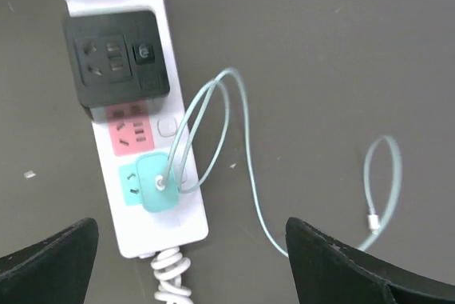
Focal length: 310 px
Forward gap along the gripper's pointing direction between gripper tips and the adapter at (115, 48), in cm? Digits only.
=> 11.2
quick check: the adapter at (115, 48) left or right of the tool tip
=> left
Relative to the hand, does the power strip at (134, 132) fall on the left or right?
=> left
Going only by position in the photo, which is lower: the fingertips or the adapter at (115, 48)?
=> the fingertips
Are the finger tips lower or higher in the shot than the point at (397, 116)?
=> lower
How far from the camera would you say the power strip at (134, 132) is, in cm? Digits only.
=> 25.9
